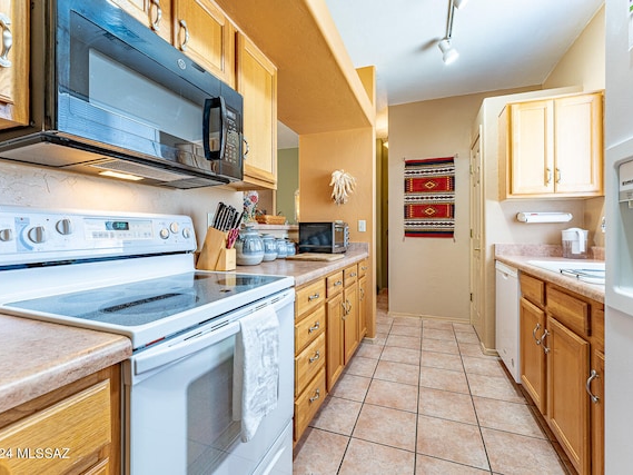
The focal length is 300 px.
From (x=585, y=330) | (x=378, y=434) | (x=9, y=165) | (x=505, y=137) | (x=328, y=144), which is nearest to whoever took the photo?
(x=9, y=165)

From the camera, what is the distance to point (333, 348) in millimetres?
1877

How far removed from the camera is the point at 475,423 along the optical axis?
1673mm

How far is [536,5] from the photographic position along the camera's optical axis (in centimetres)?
217

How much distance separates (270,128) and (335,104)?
31.5 inches

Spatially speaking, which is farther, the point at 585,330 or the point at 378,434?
the point at 378,434

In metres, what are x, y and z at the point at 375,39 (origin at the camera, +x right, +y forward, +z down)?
(0.51, 2.61, -1.71)

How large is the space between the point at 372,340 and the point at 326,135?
2.10m

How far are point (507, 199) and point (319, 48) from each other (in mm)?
1890

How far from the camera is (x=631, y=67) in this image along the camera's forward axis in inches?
30.0

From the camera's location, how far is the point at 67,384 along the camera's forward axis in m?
0.50

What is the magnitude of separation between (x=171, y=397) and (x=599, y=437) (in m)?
1.42

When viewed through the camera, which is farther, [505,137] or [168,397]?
[505,137]

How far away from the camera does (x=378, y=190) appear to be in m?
5.25

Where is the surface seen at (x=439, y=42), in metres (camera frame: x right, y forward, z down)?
(1.06, 2.56, -1.67)

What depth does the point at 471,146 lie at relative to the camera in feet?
11.2

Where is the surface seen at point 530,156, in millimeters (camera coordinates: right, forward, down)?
(1660, 2299, -630)

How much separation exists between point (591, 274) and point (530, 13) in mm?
2095

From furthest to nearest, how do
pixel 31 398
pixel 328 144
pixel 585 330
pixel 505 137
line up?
pixel 328 144, pixel 505 137, pixel 585 330, pixel 31 398

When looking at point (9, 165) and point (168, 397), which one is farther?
point (9, 165)

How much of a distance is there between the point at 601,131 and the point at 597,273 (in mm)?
1276

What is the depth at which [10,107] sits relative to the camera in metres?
0.74

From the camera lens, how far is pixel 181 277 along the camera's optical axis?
1.30 meters
